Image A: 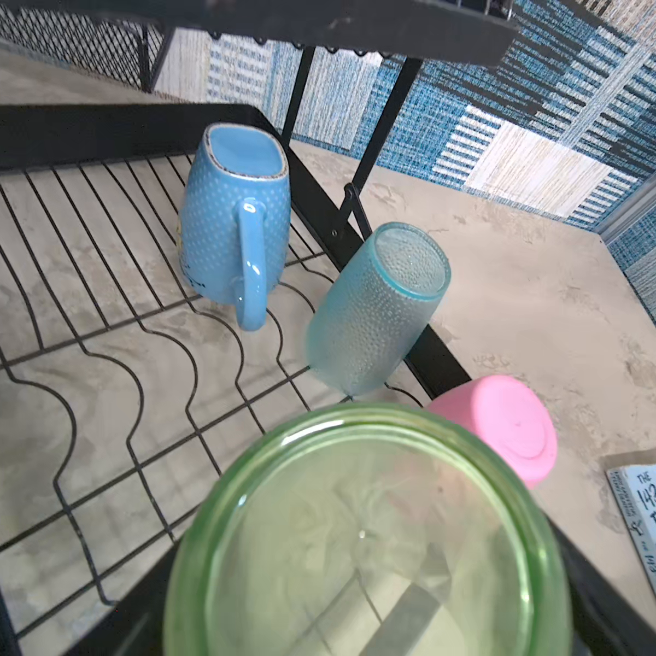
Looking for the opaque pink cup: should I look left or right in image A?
right
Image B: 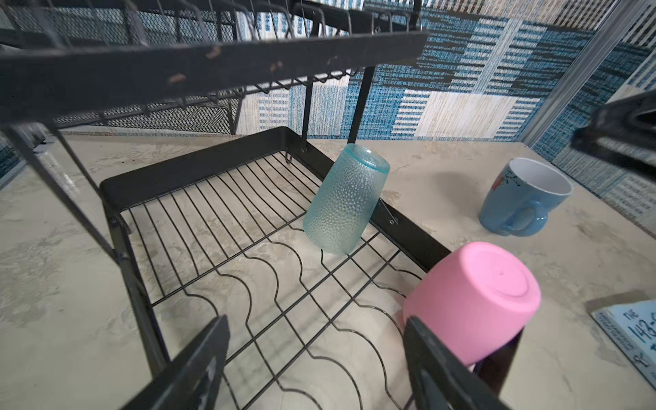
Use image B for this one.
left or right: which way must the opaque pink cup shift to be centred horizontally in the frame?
left
